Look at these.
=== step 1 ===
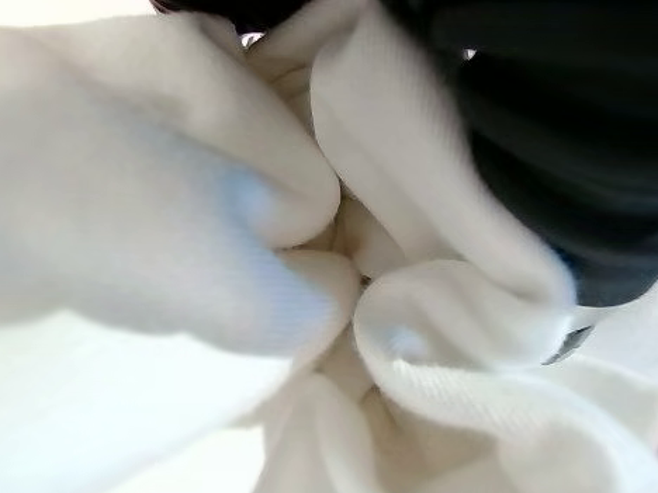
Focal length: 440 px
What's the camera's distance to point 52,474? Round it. 8 centimeters, roughly.
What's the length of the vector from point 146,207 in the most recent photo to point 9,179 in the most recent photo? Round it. That's roughly 3 centimeters.
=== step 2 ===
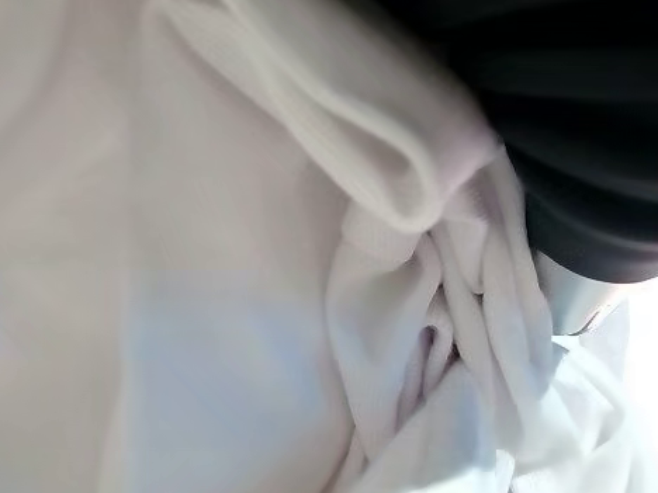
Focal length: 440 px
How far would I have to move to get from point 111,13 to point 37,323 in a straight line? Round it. ~6 centimeters
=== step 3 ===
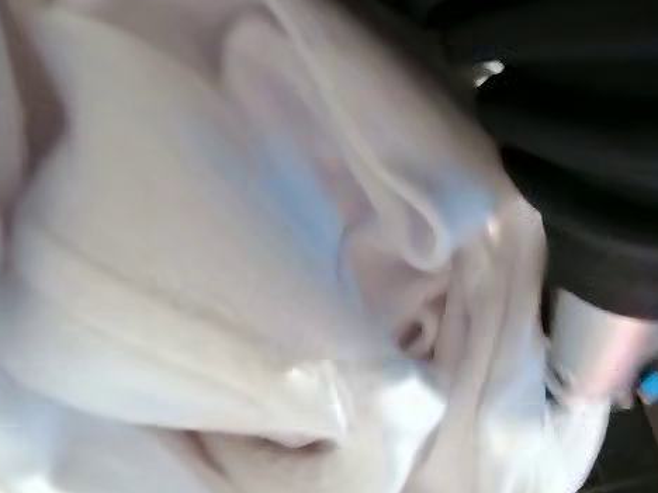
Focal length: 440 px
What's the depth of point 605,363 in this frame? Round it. 7 centimeters from the camera.
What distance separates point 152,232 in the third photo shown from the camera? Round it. Roughly 7 centimeters from the viewpoint.
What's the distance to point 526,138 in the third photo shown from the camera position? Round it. Roughly 7 centimeters from the viewpoint.
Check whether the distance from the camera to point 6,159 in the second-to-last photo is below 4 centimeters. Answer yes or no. no
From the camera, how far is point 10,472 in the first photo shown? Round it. That's 8 centimeters.
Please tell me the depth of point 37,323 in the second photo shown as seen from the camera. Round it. Roughly 9 centimeters.
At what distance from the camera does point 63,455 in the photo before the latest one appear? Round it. Around 9 centimeters.
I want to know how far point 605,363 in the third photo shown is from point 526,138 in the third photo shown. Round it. Around 4 centimeters.
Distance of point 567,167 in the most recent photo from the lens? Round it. It's about 6 centimeters away.
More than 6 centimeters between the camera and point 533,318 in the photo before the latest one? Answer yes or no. yes
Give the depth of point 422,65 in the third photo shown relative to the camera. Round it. Somewhere near 6 centimeters.
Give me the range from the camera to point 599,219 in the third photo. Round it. Approximately 5 centimeters.
